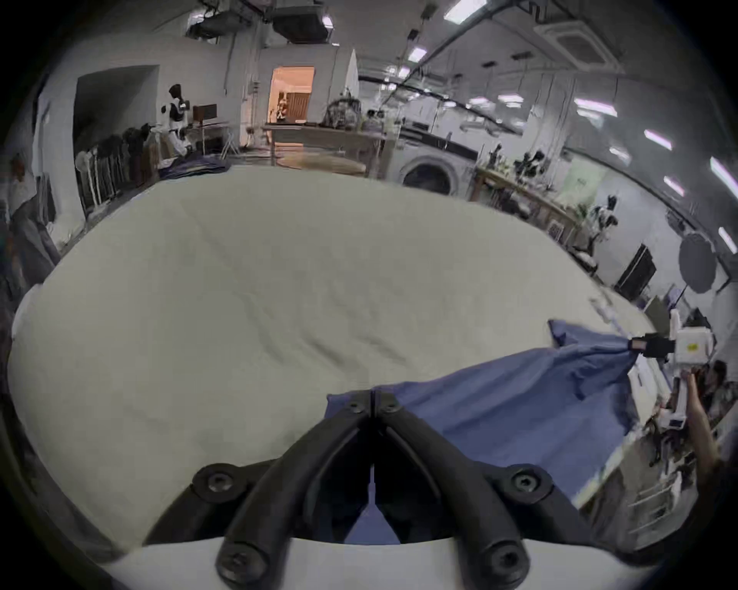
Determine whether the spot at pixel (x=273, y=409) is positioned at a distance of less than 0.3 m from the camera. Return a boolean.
True

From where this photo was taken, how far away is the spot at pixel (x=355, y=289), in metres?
0.335 m.

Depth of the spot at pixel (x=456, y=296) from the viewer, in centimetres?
38.0 cm.

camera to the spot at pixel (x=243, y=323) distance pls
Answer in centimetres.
24.5 cm.

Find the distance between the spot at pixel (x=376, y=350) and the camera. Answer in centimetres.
26.6 cm.

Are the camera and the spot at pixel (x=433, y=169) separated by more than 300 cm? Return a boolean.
False

